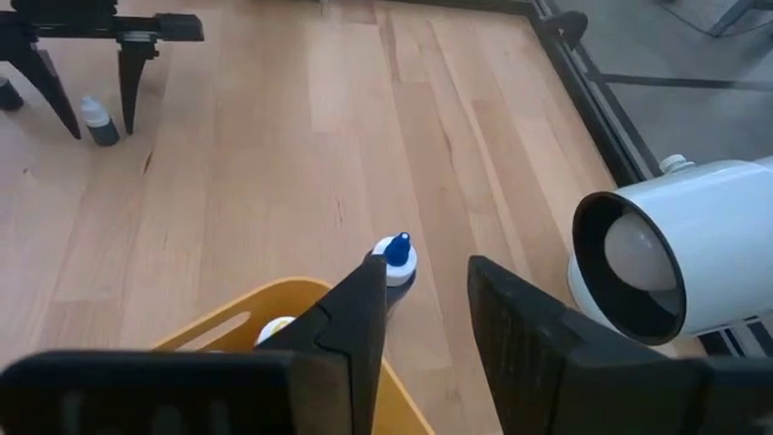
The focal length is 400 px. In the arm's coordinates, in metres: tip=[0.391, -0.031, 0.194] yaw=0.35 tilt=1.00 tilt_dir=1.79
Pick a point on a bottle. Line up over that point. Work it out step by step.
Bottle: pixel (98, 120)
Where the gripper would land: (345, 411)
Error right in the picture ≈ -0.220 m
Error up in the picture ≈ 0.203 m
Picture right, in the arm's axes = (cos(yaw), sin(yaw)) = (cos(0.35), sin(0.35)) = (0.939, 0.343)
Picture up, in the arm's axes = (-sin(yaw), cos(yaw)) = (-0.343, 0.939)
Move = error right · picture right + error up · picture up = -0.220 · (0.939, 0.343) + 0.203 · (-0.343, 0.939) = (-0.276, 0.115) m
New position = tip + move = (0.391, -0.031) + (-0.276, 0.115) = (0.115, 0.084) m
Length of the move = √((-0.276)² + 0.115²) = 0.299 m
Lined up before the move (within 0.02 m)? 0.299 ≥ 0.02, so no
